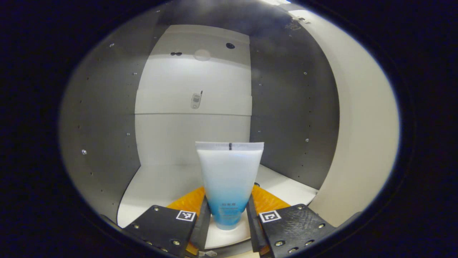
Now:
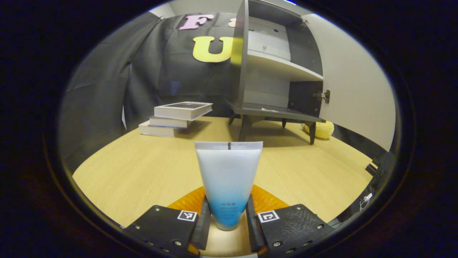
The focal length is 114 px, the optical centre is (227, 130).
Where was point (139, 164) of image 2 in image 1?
out of view
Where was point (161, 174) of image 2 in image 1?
out of view
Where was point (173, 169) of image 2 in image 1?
out of view
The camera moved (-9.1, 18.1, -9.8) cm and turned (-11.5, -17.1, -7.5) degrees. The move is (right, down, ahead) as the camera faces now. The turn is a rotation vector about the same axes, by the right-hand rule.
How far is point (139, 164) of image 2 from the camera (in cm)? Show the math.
Match in image 1: out of view, so can't triangulate
Estimated depth ≈ 10.3 cm
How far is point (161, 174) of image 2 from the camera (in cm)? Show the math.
Match in image 1: out of view, so can't triangulate
Estimated depth ≈ 10.0 cm
